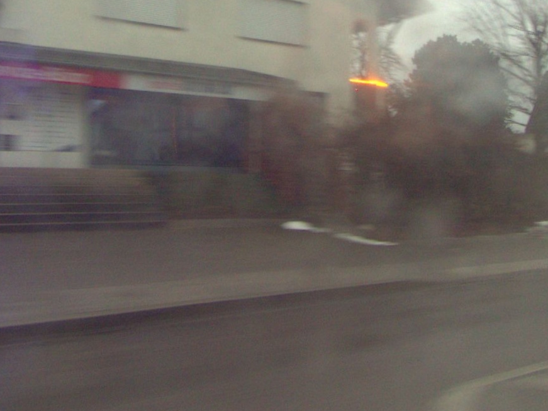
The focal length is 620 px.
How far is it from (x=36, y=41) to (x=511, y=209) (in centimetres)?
1449

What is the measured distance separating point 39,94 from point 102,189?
9.54 feet

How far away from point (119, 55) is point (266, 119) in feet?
14.0

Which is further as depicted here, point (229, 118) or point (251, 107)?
point (229, 118)

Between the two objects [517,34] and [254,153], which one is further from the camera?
[517,34]

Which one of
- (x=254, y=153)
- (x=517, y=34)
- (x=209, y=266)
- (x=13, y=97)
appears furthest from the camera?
(x=517, y=34)

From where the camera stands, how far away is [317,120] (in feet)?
51.1

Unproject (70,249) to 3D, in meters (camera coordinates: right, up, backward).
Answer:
(-3.55, -0.74, -10.64)

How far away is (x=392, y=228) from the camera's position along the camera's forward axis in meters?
15.3

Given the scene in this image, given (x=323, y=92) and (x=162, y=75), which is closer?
(x=162, y=75)

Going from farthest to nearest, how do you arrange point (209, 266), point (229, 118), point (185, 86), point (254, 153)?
point (229, 118) → point (254, 153) → point (185, 86) → point (209, 266)

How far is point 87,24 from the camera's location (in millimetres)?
15416

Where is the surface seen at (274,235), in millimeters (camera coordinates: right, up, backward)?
(-19, -606, -13571)

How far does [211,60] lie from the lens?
1741 centimetres

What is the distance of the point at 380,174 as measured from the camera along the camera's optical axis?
53.2ft

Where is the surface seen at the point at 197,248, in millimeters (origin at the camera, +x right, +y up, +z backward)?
(-1424, -755, -11436)

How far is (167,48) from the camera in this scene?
54.6 ft

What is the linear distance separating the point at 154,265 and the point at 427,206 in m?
10.6

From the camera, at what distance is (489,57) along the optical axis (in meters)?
25.4

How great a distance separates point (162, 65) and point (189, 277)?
7778 mm

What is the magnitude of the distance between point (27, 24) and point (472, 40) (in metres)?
17.1

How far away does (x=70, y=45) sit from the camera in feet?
49.8

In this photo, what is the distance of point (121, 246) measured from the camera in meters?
11.3
